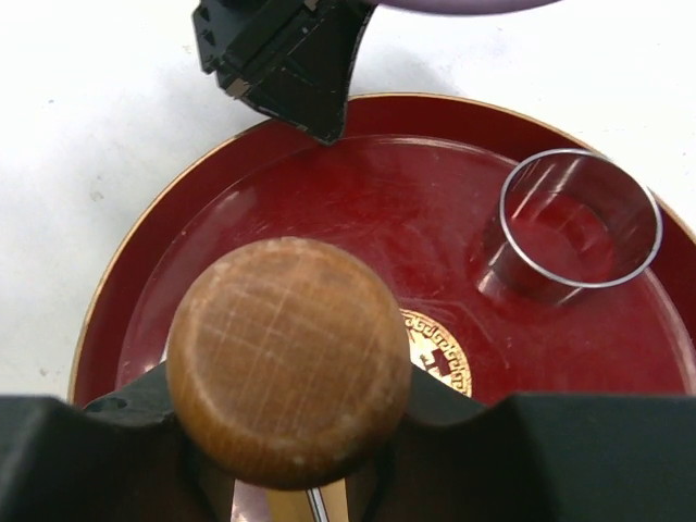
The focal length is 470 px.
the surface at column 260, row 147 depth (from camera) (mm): 262
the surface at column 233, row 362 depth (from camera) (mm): 71
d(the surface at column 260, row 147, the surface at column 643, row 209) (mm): 193
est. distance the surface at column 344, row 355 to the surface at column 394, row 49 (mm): 274
